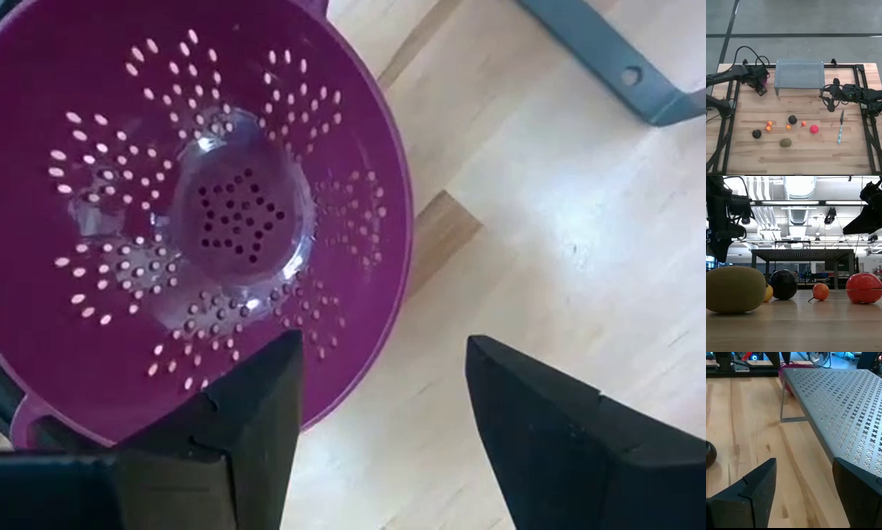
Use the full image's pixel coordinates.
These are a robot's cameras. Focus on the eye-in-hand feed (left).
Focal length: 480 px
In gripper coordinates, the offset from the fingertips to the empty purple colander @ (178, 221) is 79 millimeters to the left, 6 millimeters up and 97 millimeters forward.
